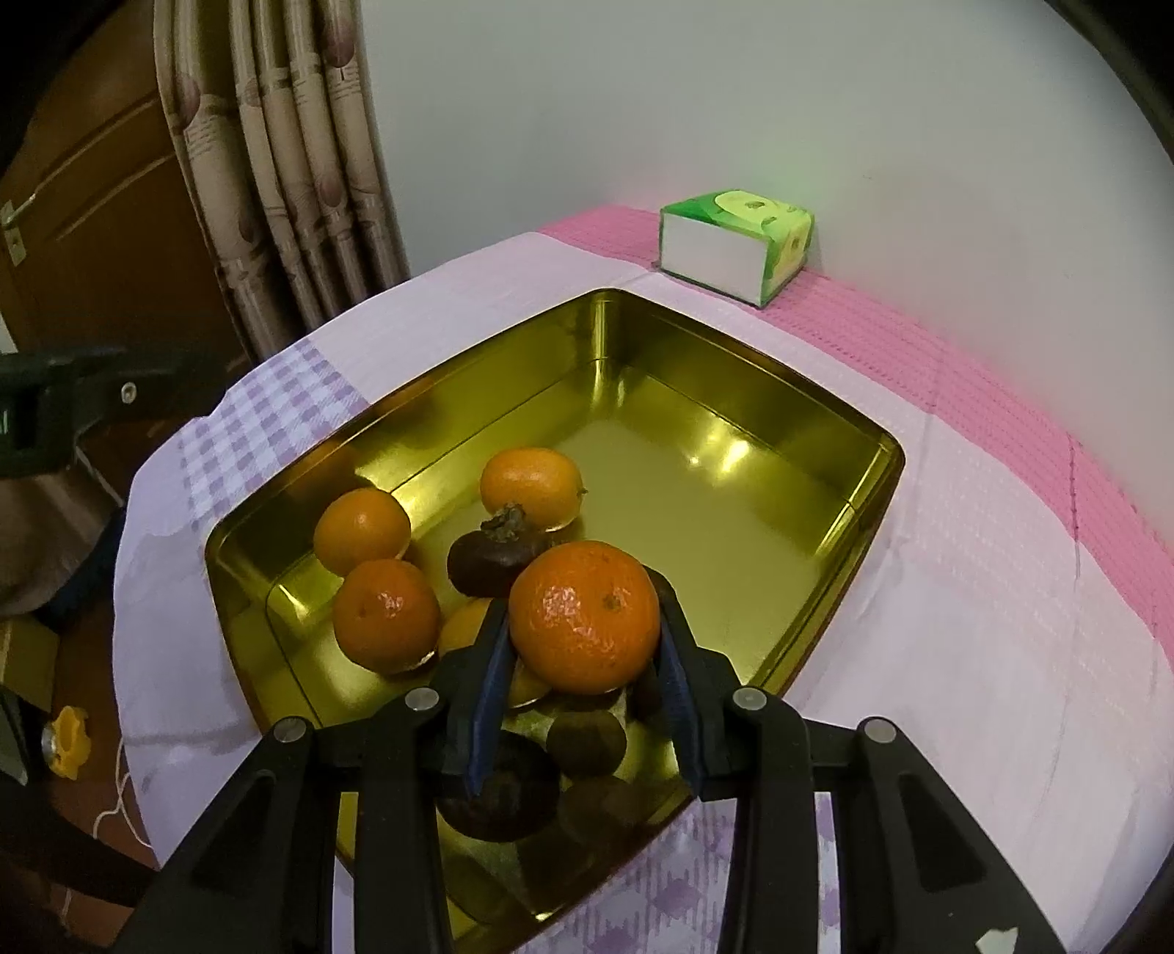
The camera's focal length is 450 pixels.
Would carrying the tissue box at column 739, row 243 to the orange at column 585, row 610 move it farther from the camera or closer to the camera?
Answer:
Closer
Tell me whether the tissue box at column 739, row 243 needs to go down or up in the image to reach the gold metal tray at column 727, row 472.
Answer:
Down
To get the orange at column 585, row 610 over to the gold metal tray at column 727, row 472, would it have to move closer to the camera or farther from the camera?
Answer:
Farther
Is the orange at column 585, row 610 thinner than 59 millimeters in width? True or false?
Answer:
True
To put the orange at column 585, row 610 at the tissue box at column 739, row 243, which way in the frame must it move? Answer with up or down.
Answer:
Up
